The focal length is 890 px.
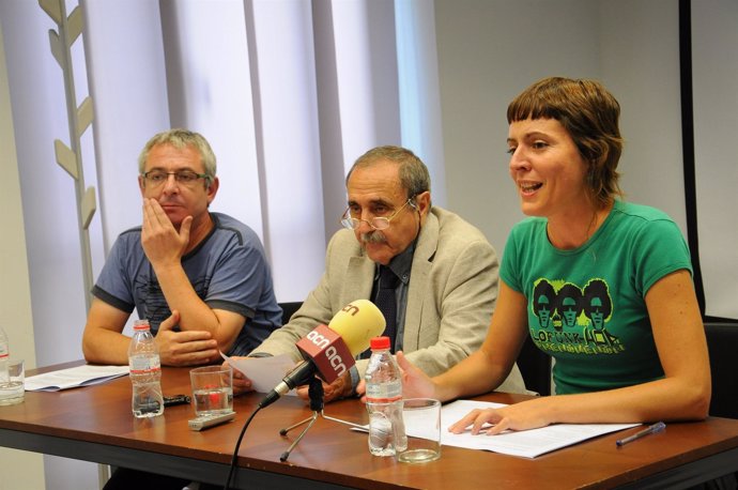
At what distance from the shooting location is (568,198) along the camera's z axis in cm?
203

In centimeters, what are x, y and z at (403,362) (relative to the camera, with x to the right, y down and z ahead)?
(8, 26, 200)

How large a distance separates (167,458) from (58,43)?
2135 millimetres

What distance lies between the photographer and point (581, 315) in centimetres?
200

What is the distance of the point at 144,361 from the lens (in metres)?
2.12

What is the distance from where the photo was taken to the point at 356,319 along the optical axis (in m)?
1.76

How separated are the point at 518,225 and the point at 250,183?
75.7 inches

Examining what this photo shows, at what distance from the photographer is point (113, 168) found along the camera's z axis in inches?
147

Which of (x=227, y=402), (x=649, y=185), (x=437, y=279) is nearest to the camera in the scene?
(x=227, y=402)

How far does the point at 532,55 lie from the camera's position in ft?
15.3

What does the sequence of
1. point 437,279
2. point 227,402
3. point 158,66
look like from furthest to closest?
point 158,66
point 437,279
point 227,402

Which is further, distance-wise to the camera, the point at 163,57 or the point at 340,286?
the point at 163,57

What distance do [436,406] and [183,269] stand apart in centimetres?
159

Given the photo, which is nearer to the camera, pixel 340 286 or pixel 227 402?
pixel 227 402

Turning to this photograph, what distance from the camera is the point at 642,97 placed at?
179 inches

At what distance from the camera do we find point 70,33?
3.41 metres

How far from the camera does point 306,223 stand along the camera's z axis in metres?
4.08

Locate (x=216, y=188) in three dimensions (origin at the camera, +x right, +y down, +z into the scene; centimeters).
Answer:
(-54, -20, 317)

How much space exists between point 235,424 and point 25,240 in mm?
2073

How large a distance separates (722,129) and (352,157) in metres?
1.70

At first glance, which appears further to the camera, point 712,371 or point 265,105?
point 265,105

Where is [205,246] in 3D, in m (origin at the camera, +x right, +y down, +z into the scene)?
(-0.56, 0.01, 3.04)

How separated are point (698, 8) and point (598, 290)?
2.65 metres
